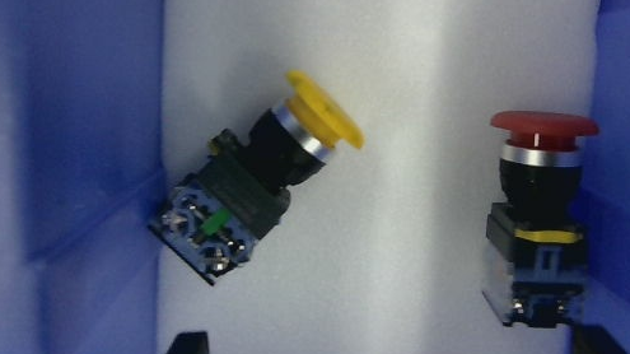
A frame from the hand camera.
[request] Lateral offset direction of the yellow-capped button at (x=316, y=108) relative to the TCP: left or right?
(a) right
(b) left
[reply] (b) left
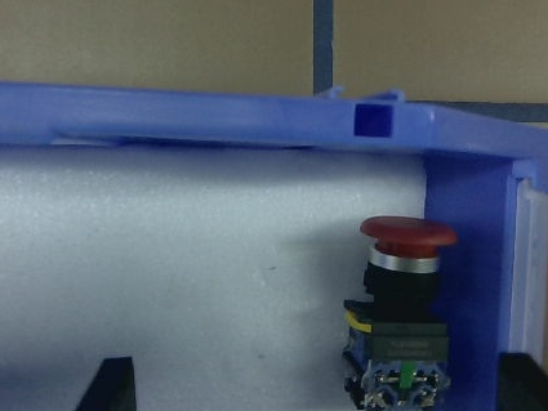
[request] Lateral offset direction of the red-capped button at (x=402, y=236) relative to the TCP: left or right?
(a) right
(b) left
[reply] (a) right
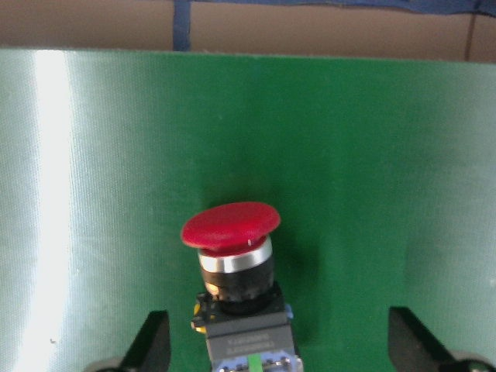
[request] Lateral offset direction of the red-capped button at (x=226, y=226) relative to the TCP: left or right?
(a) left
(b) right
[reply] (a) left
